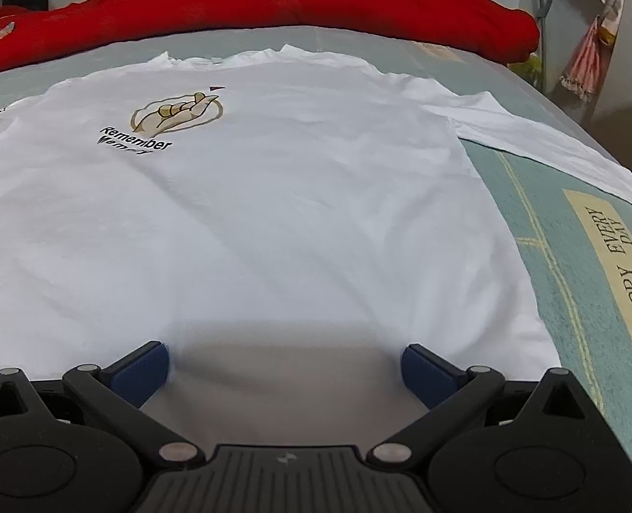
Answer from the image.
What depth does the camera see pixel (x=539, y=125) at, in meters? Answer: 0.355m.
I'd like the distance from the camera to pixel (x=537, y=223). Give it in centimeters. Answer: 21.3cm.
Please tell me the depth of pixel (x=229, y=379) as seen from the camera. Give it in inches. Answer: 4.8in.
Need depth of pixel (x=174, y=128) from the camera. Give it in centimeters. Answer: 24.6cm.
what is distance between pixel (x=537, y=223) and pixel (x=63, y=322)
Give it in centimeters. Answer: 27.8cm.
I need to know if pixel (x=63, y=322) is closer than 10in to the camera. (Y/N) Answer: Y.
